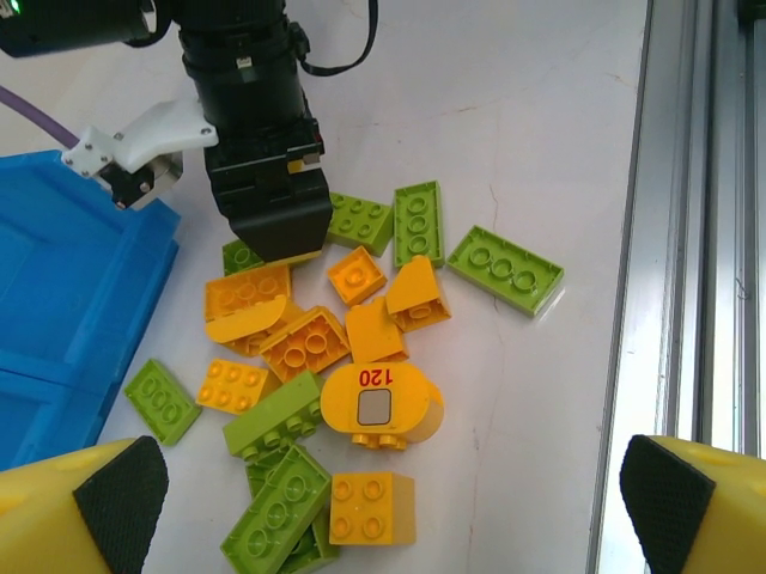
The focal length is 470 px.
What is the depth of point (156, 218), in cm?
37.2
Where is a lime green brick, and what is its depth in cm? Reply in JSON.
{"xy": [293, 495], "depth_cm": 24.5}
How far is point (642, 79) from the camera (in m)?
0.322
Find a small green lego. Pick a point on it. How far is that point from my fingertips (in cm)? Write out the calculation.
Where the fingertips would meet: at (391, 461), depth ≈ 9.4 cm
Small green lego: at (419, 236), depth ≈ 31.5 cm
Ahead = object depth - fingertip depth = 31.5 - 9.4 = 22.1 cm
Right of the fingertips ≈ 2.2 cm
Down from the fingertips ≈ -6.8 cm
Straight-line distance = sqrt(ahead^2 + right^2 + down^2) = sqrt(22.1^2 + 2.2^2 + (-6.8)^2) = 23.2 cm
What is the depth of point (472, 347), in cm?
27.9
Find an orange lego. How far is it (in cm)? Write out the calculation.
Position in the image: (354, 275)
Edge pixels: (336, 291), (375, 263)
Apparent size = sqrt((375 - 336)^2 + (291 - 263)^2) = 48 px
Real size ≈ 3.2 cm
Depth = focal length * real size / apparent size = 470 * 3.2 / 48 = 31.3 cm
